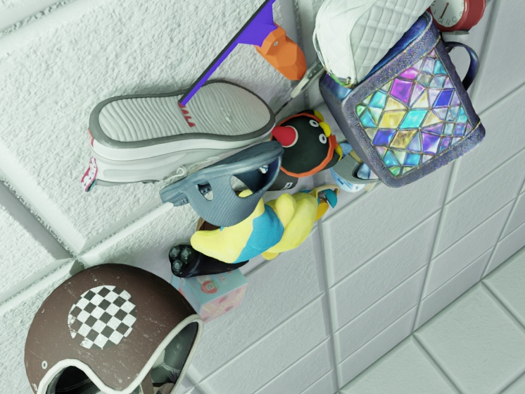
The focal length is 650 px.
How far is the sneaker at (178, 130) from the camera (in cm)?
80.0
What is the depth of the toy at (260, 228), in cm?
102.8
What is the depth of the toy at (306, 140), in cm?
95.5
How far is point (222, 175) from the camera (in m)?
0.781
